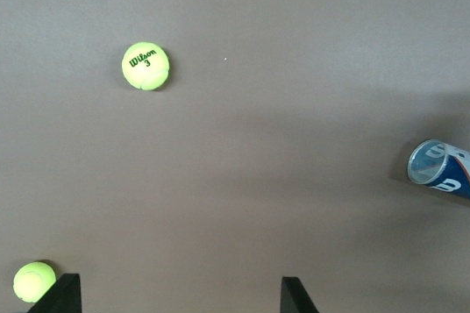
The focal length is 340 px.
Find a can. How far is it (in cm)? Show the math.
Location: (440, 167)
Edges: (441, 190), (454, 146)
Size in pixels = √((454 − 441)² + (190 − 146)²) = 46 px
Real size ≈ 7.2 cm
Distance = focal length × real size / size in pixels = 340 × 7.2 / 46 = 53.2 cm
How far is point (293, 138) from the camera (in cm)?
57.0
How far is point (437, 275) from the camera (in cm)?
64.7
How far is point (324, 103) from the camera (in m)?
0.56
